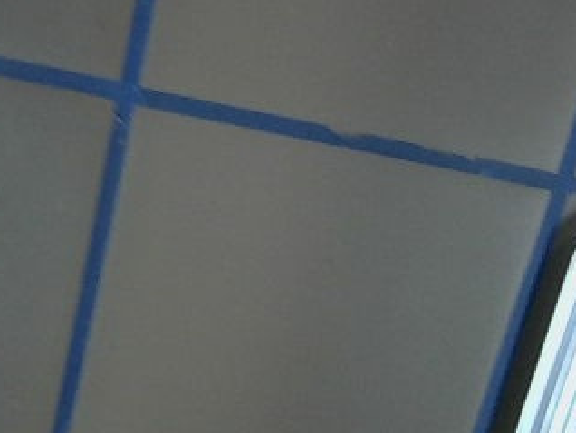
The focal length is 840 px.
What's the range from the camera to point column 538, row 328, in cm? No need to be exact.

49

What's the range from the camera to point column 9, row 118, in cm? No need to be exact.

43

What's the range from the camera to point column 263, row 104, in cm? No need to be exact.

44

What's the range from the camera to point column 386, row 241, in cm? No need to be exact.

47

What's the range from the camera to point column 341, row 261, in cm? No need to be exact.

47

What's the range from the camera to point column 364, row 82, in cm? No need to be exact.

44

